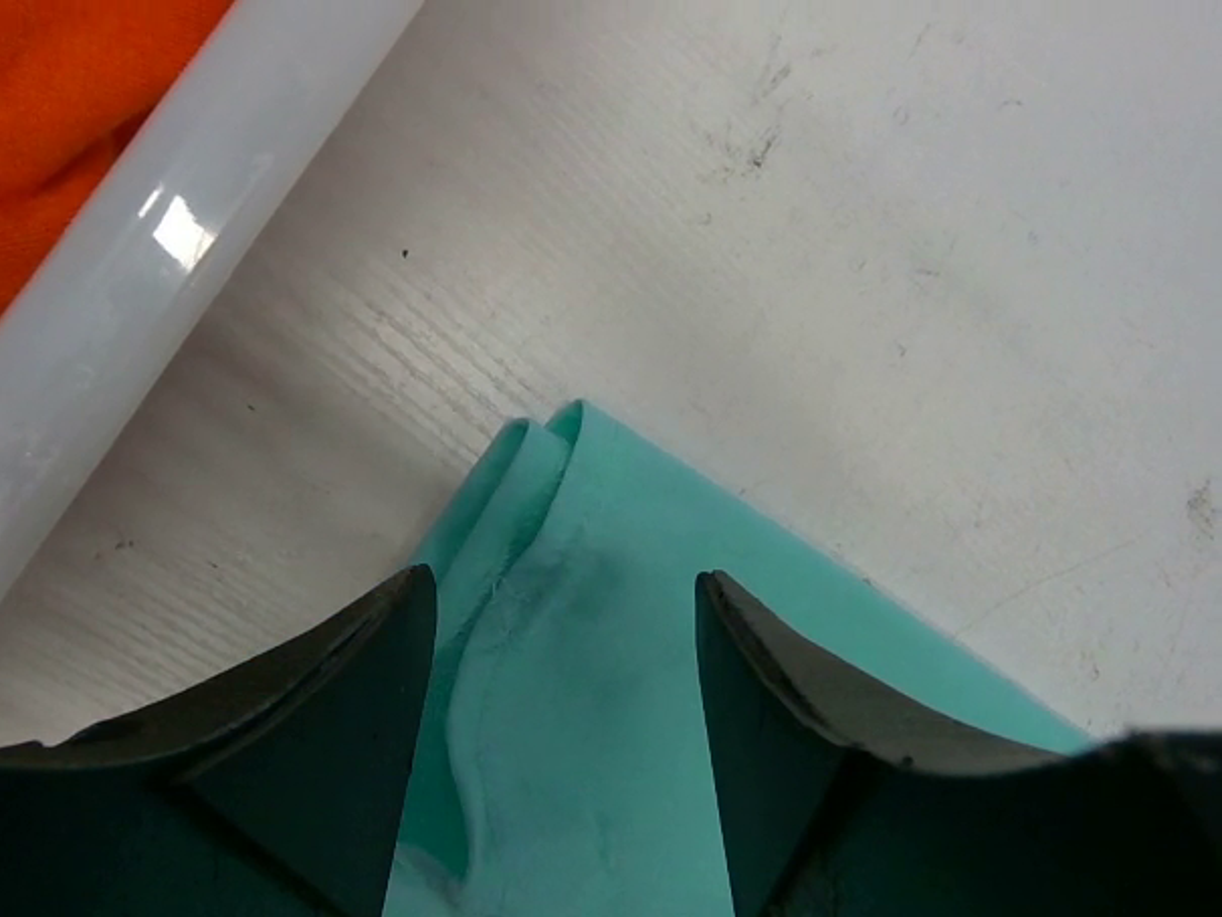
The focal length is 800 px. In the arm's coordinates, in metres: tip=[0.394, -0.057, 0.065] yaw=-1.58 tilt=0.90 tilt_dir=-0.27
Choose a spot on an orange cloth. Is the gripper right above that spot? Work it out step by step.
Orange cloth: pixel (57, 79)
Spot straight below the gripper: (515, 557)
Gap right in the picture ~ -0.071 m
Gap up in the picture ~ 0.065 m
Picture right, in the arm's axes = (cos(yaw), sin(yaw)) = (cos(-1.58), sin(-1.58)) = (-0.009, -1.000)
Picture up, in the arm's axes = (-sin(yaw), cos(yaw)) = (1.000, -0.009)
Move = gap right * picture right + gap up * picture up = -0.071 * (-0.009, -1.000) + 0.065 * (1.000, -0.009) = (0.066, 0.070) m
New position = tip + move = (0.394, -0.057) + (0.066, 0.070) = (0.460, 0.013) m
Length of the move = sqrt(0.066**2 + 0.070**2) = 0.096 m
Lined up (within 0.02 m)? 0.096 >= 0.02, so no
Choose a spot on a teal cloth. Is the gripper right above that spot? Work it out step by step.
Teal cloth: pixel (564, 847)
Spot straight below the gripper: (515, 557)
Gap right in the picture ~ 0.015 m
Gap up in the picture ~ -0.077 m
Picture right, in the arm's axes = (cos(yaw), sin(yaw)) = (cos(-1.58), sin(-1.58)) = (-0.009, -1.000)
Picture up, in the arm's axes = (-sin(yaw), cos(yaw)) = (1.000, -0.009)
Move = gap right * picture right + gap up * picture up = 0.015 * (-0.009, -1.000) + (-0.077) * (1.000, -0.009) = (-0.077, -0.014) m
New position = tip + move = (0.394, -0.057) + (-0.077, -0.014) = (0.317, -0.071) m
Length of the move = sqrt((-0.077)**2 + (-0.014)**2) = 0.078 m
Lined up (within 0.02 m)? 0.078 >= 0.02, so no
